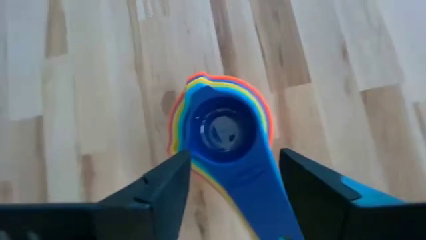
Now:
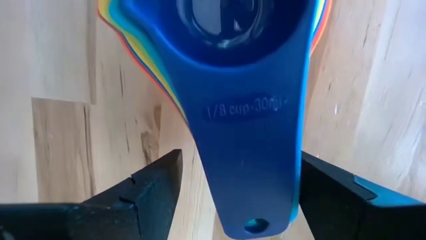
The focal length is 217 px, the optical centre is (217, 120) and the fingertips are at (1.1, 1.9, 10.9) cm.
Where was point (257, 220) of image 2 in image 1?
[284, 237]
